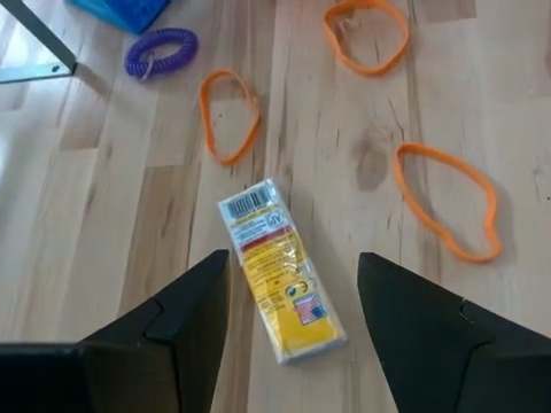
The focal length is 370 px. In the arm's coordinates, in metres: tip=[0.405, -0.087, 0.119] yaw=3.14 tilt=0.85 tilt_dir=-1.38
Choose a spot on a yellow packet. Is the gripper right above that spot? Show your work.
Yellow packet: pixel (294, 304)
Where the gripper would land: (318, 327)
Error right in the image ≈ -0.011 m
Error up in the image ≈ 0.011 m
Image right, in the arm's axes = (cos(yaw), sin(yaw)) = (cos(3.14), sin(3.14)) = (-1.000, 0.002)
Image up, in the arm's axes = (-sin(yaw), cos(yaw)) = (-0.002, -1.000)
Move = error right · image right + error up · image up = -0.011 · (-1.000, 0.002) + 0.011 · (-0.002, -1.000) = (0.011, -0.011) m
New position = tip + move = (0.405, -0.087) + (0.011, -0.011) = (0.416, -0.098) m
Distance to move = √(0.011² + (-0.011)²) = 0.016 m
Lined up (within 0.02 m)? 0.016 < 0.02, so yes
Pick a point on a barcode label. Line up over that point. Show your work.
Barcode label: pixel (242, 205)
Where the gripper would land: (318, 327)
Error right in the image ≈ -0.038 m
Error up in the image ≈ 0.068 m
Image right, in the arm's axes = (cos(yaw), sin(yaw)) = (cos(3.14), sin(3.14)) = (-1.000, 0.002)
Image up, in the arm's axes = (-sin(yaw), cos(yaw)) = (-0.002, -1.000)
Move = error right · image right + error up · image up = -0.038 · (-1.000, 0.002) + 0.068 · (-0.002, -1.000) = (0.038, -0.068) m
New position = tip + move = (0.405, -0.087) + (0.038, -0.068) = (0.443, -0.155) m
Distance to move = √(0.038² + (-0.068)²) = 0.078 m
Lined up before moving (within 0.02 m)? 0.078 ≥ 0.02, so no
